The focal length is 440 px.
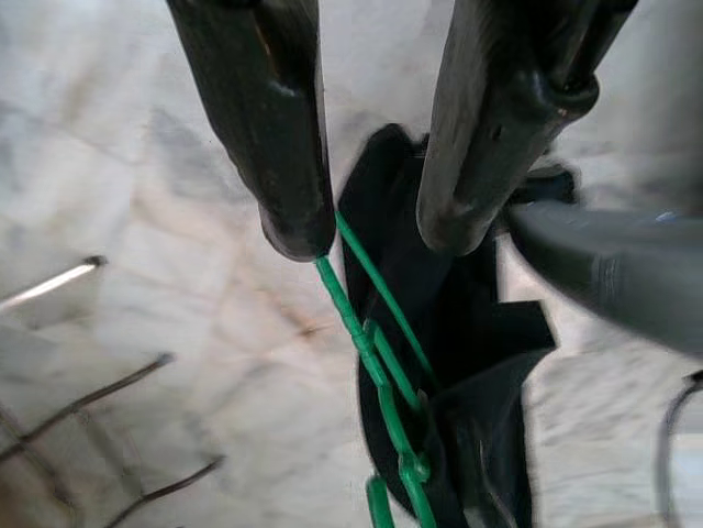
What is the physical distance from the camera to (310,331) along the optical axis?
1036 millimetres

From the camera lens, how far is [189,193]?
892mm

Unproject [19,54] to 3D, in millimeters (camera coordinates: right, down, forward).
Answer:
(-621, -404, 811)

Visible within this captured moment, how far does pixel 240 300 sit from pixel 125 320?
0.982ft

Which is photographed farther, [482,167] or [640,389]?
[640,389]

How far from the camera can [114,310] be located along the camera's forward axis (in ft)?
3.424

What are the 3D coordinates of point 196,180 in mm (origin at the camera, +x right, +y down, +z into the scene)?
(-315, -182, 879)

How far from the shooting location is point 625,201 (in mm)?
883

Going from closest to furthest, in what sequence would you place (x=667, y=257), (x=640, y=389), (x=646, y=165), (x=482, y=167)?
1. (x=482, y=167)
2. (x=667, y=257)
3. (x=646, y=165)
4. (x=640, y=389)

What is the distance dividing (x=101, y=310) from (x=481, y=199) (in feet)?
3.806

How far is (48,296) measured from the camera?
1.034 meters

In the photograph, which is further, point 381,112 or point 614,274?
point 381,112

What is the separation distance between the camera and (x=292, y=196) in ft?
0.233

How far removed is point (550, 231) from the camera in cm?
34.9

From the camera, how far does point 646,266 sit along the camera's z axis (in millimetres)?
275

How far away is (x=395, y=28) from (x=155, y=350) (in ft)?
2.982

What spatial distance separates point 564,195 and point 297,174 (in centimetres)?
41.8

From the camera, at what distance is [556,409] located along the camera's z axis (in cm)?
107.8

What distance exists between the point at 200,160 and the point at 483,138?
2.881ft

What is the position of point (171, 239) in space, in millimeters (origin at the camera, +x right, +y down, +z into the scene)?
(-390, -69, 942)

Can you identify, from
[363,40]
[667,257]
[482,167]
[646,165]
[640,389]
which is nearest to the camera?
[482,167]

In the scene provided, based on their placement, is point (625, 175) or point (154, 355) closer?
point (625, 175)

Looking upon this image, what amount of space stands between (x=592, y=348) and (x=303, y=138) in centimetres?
108.4
